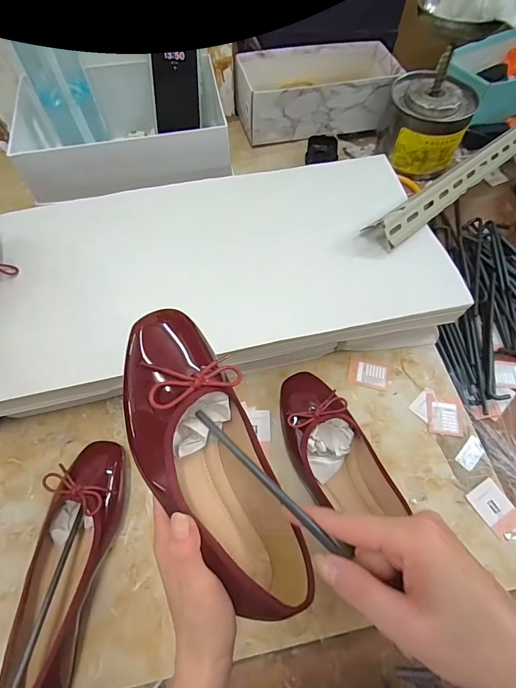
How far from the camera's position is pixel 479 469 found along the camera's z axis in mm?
421

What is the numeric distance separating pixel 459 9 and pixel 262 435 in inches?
23.97

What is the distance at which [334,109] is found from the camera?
2.136 ft

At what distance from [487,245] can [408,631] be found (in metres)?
0.562

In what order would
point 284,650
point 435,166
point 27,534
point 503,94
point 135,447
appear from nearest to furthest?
point 135,447 < point 284,650 < point 27,534 < point 435,166 < point 503,94

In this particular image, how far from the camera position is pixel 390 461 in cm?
43.1

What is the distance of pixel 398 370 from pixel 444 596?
320mm

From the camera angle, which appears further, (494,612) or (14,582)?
(14,582)

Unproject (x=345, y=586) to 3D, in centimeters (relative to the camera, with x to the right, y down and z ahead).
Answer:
(4.9, 13.6, 21.1)

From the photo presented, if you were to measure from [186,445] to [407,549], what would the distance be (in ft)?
0.511

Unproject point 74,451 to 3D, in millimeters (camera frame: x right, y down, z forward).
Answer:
(-213, 125, 435)

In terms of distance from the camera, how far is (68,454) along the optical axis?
1.419ft

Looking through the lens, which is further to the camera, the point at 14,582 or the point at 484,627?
the point at 14,582

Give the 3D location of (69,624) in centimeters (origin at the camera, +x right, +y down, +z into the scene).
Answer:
(-16.5, 24.6, 32.9)

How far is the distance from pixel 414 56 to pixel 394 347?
73.7 centimetres

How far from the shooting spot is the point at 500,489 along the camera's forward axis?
0.413 metres

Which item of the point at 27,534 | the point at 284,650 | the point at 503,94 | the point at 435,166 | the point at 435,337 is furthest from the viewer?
the point at 503,94

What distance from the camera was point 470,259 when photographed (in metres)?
0.568

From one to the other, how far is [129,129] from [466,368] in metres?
0.665

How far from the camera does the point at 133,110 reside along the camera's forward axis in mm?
639

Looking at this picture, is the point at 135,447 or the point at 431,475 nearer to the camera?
the point at 135,447

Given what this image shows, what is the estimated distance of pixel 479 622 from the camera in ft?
0.602

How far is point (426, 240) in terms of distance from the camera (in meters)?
0.462
